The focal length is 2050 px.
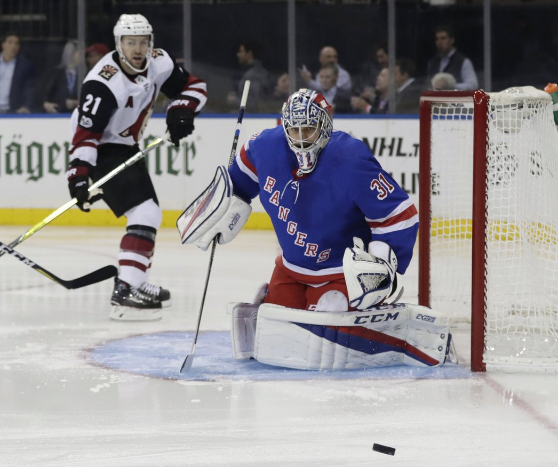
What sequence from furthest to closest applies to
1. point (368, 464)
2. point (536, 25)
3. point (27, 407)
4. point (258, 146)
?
point (536, 25), point (258, 146), point (27, 407), point (368, 464)

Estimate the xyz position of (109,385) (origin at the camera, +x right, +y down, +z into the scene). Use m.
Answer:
(-0.48, 0.43, 5.76)

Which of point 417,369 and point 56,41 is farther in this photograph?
point 56,41

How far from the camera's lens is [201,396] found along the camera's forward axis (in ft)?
18.1

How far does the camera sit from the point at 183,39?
14.1m

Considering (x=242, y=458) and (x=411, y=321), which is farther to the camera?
(x=411, y=321)

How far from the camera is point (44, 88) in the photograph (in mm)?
14524

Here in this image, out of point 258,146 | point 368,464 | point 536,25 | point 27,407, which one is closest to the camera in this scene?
point 368,464

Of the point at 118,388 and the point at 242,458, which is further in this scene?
the point at 118,388

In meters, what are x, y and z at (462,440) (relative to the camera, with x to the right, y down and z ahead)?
(0.42, 0.48, 4.70)

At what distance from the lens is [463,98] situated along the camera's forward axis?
6.71 m

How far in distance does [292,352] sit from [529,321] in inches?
62.4

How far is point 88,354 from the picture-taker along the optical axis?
21.7ft

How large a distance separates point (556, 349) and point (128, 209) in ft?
6.98

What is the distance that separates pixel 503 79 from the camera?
534 inches

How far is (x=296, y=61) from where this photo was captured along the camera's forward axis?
13.9 metres

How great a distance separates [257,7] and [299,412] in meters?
9.11

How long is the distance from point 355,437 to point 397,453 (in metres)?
0.25

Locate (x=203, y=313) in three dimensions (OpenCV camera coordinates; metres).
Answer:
(-0.30, 0.32, 8.11)

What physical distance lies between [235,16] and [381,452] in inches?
389

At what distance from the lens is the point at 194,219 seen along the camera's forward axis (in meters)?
6.61

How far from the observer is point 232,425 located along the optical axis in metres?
4.96

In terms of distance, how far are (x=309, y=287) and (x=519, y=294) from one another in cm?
211
